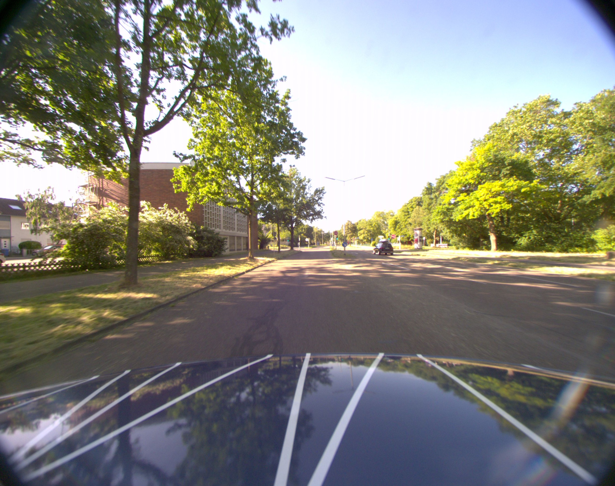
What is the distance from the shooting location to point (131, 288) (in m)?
7.09

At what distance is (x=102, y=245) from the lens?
12.5 metres

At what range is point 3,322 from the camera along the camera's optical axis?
4.52 meters

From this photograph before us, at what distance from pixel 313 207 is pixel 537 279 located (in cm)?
3331

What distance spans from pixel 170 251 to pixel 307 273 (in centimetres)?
1412

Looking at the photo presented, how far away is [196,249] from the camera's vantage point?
2164cm

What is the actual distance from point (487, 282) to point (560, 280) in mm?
3535

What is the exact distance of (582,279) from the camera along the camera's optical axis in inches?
390

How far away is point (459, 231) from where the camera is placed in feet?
125

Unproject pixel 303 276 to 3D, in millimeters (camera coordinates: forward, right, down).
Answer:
(11027, -271, 1564)

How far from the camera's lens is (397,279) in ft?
30.7

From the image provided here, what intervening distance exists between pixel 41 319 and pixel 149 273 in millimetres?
7565

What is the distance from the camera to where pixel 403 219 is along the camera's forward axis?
3058 inches

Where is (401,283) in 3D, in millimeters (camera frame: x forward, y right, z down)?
(8445, 3644, 1503)

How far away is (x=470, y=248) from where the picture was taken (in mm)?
32444

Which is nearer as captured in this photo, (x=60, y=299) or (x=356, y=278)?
(x=60, y=299)

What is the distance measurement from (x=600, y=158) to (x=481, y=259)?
11.5m

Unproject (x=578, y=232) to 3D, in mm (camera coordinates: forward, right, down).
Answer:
(22671, 28278, -1354)

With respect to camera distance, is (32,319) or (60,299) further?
(60,299)

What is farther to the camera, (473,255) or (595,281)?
(473,255)

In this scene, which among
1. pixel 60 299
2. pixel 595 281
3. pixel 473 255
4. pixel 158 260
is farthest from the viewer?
pixel 473 255

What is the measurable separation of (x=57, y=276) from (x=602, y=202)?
44.2 metres

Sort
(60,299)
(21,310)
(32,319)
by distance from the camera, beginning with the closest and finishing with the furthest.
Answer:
1. (32,319)
2. (21,310)
3. (60,299)
